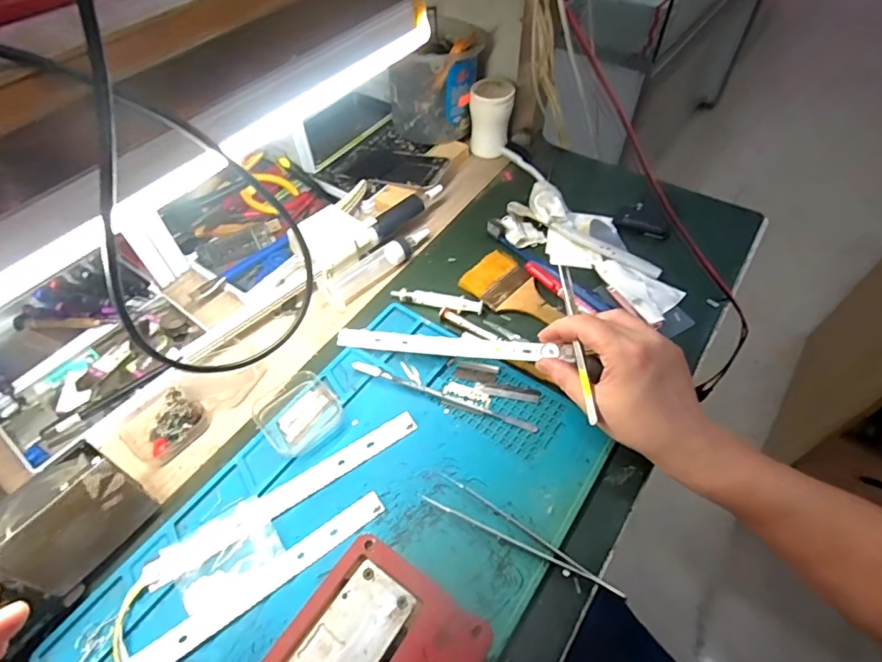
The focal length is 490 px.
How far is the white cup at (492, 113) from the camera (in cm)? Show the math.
Opposite edges: (493, 77), (489, 159)
Real span across the line of sight: about 10.6 cm
Span in pixels = sqrt((493 - 489)^2 + (159 - 77)^2) = 82 px
Depth = focal length * real span / span in pixels = 490 * 10.6 / 82 = 63.3 cm
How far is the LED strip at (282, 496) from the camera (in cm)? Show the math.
Opposite edges: (141, 582), (412, 418)
Real span across the line of sight: about 24.6 cm
Span in pixels = sqrt((412 - 141)^2 + (582 - 418)^2) = 317 px
Depth = focal length * real span / span in pixels = 490 * 24.6 / 317 = 38.0 cm
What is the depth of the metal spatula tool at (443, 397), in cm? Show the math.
Opposite edges: (351, 364), (537, 432)
Real span across the line of sight: about 17.4 cm
Span in pixels = sqrt((537 - 351)^2 + (432 - 364)^2) = 198 px
Depth = focal length * real span / span in pixels = 490 * 17.4 / 198 = 43.1 cm
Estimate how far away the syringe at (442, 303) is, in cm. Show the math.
Opposite edges: (390, 294), (483, 307)
Real span across the line of sight: about 9.5 cm
Span in pixels = sqrt((483 - 390)^2 + (307 - 294)^2) = 94 px
Depth = focal length * real span / span in pixels = 490 * 9.5 / 94 = 49.5 cm
